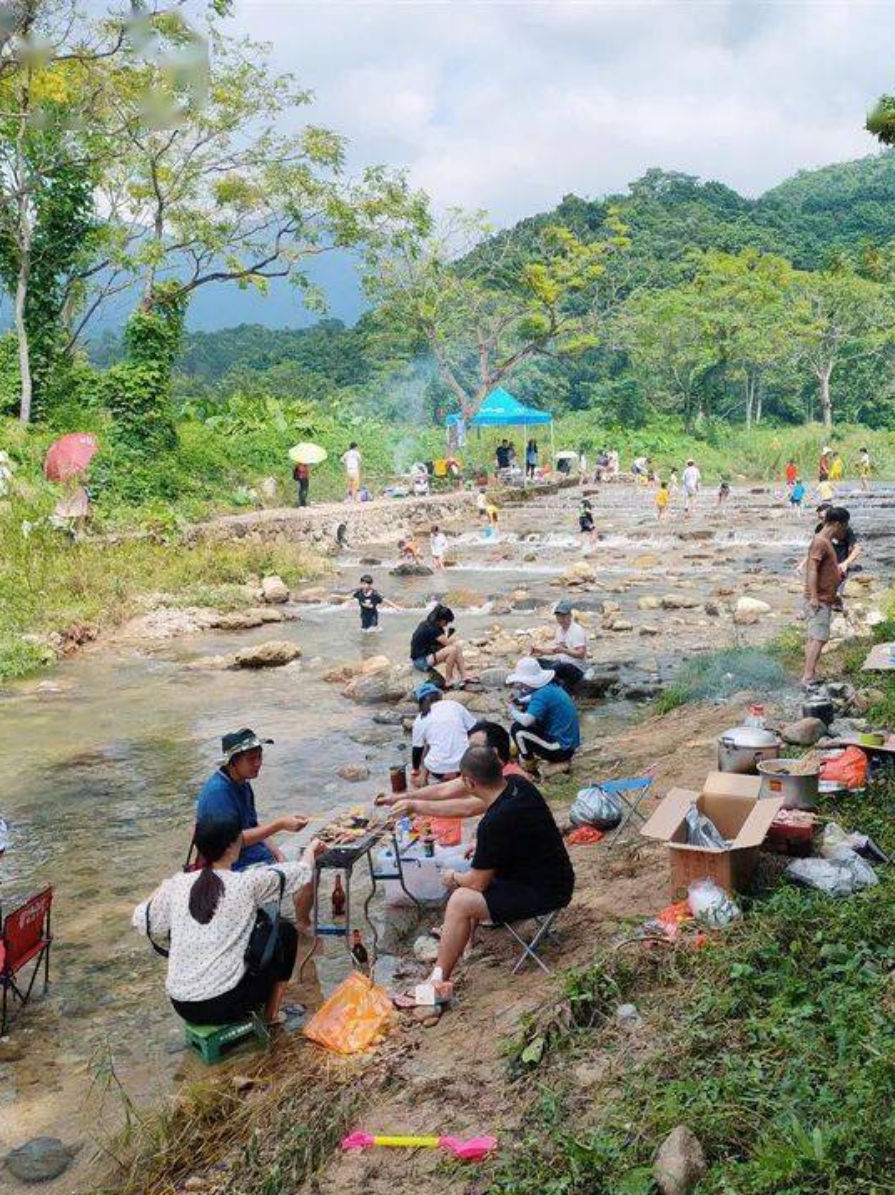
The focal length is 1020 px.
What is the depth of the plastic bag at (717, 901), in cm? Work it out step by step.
Edge pixels: (687, 906), (739, 906)
Real span ≈ 24.7 cm
Apparent span = 739 − 687 = 52 px
Depth = focal length × real span ÷ apparent span = 1020 × 24.7 ÷ 52 = 484.5 cm
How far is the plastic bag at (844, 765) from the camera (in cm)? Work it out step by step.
Edge pixels: (820, 767), (868, 767)
Real span ≈ 30.8 cm
Apparent span = 868 − 820 = 48 px
Depth = focal length × real span ÷ apparent span = 1020 × 30.8 ÷ 48 = 654.5 cm
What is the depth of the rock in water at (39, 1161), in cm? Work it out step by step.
Edge pixels: (4, 1159), (74, 1159)
Real span ≈ 29.0 cm
Apparent span = 74 − 4 = 70 px
Depth = focal length × real span ÷ apparent span = 1020 × 29.0 ÷ 70 = 422.6 cm
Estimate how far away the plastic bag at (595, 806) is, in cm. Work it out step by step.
Edge pixels: (568, 813), (623, 813)
Real span ≈ 37.5 cm
Apparent span = 623 − 568 = 55 px
Depth = focal length × real span ÷ apparent span = 1020 × 37.5 ÷ 55 = 695.5 cm
